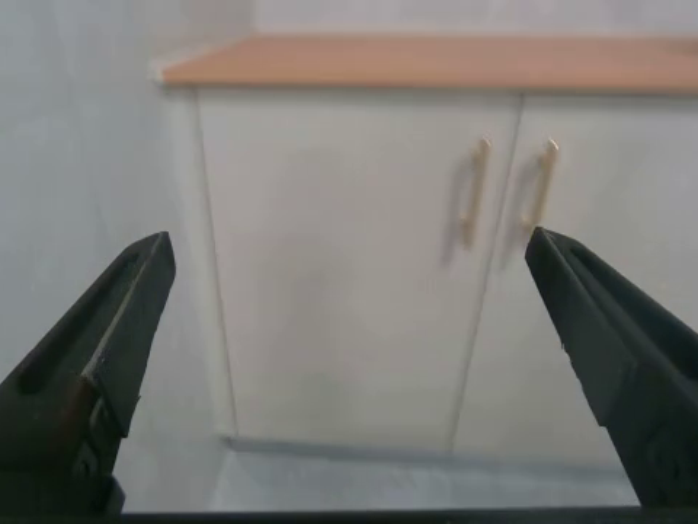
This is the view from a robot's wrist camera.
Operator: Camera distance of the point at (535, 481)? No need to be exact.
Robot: About 975 mm
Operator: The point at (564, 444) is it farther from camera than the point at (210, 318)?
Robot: Yes
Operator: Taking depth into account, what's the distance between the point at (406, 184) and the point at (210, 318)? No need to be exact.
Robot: About 364 mm
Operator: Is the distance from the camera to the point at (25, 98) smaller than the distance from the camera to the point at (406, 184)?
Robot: Yes
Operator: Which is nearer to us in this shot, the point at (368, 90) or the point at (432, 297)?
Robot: The point at (368, 90)
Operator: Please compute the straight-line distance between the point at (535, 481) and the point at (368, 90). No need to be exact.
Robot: About 841 mm
